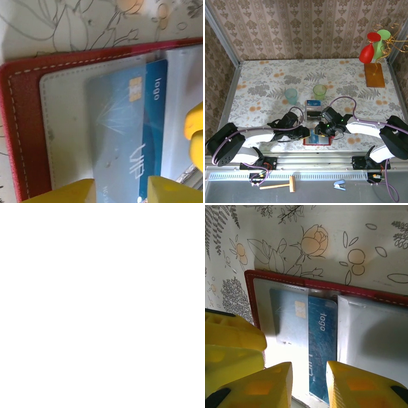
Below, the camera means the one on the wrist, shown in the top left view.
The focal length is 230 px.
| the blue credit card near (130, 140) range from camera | 11.4cm |
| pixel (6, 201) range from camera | 8.6cm |
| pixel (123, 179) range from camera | 11.9cm |
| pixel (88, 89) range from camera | 8.9cm |
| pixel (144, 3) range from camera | 10.7cm |
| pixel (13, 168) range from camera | 8.0cm |
